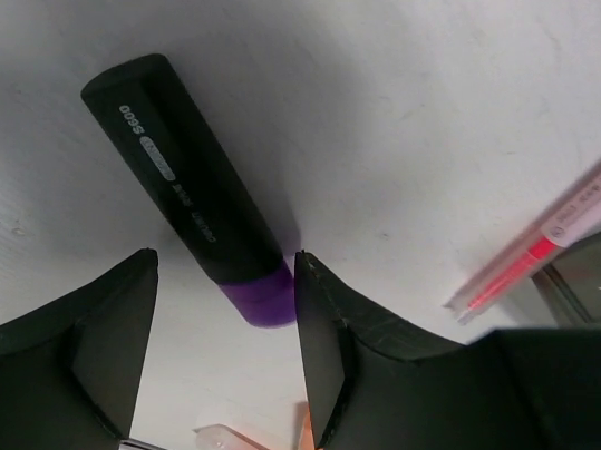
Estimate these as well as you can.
The pink pen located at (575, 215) closer than 0.07 m to the fingertips?
no
